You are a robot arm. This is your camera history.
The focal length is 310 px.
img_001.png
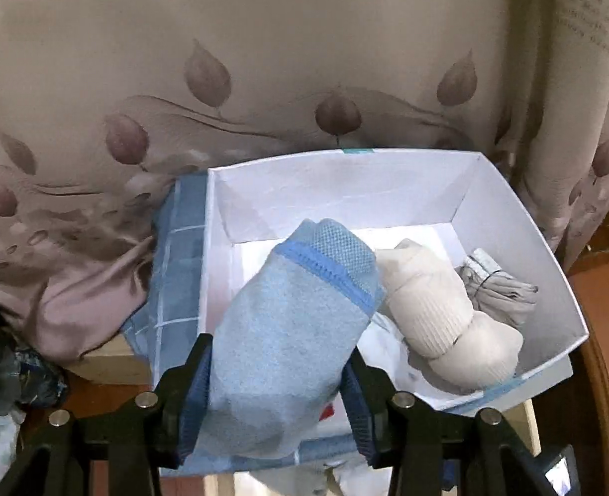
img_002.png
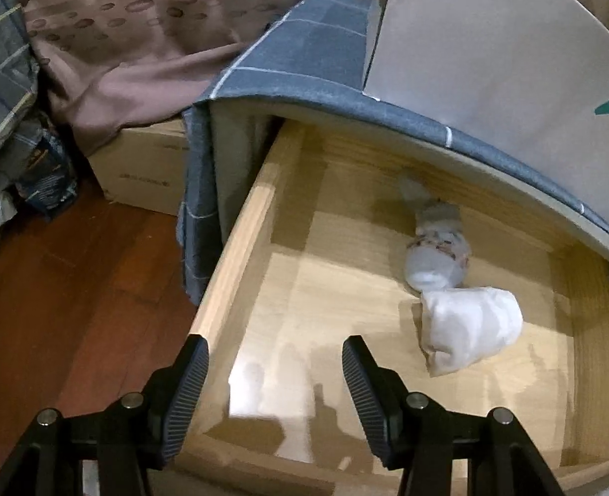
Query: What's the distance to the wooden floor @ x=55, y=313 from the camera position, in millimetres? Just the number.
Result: 463
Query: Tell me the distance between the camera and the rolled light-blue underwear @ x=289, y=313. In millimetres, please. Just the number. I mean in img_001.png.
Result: 94
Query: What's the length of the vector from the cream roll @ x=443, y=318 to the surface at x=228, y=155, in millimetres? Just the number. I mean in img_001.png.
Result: 347
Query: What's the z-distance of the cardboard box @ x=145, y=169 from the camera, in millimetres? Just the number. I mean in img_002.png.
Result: 508
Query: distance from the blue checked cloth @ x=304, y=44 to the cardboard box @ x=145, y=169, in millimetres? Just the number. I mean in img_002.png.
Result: 438
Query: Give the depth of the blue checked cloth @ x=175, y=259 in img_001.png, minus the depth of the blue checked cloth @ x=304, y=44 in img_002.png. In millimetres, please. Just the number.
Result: 147
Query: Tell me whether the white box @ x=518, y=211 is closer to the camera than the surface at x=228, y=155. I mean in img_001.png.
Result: Yes
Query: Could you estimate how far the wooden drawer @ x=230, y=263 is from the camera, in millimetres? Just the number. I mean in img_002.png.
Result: 164
